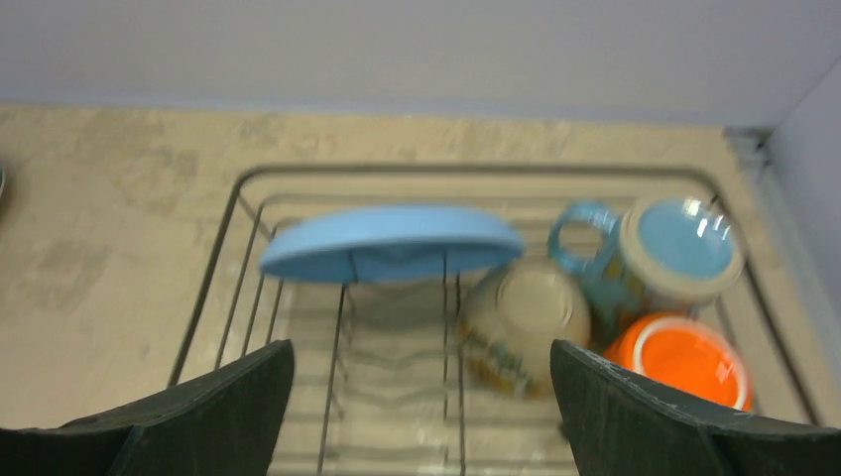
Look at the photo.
To back off from the blue plate at (372,243), should the gripper slide right or left? Format: JSON
Answer: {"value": "right"}
Do the jaws appear to the right of the light-blue mug? Format: JSON
Answer: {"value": false}
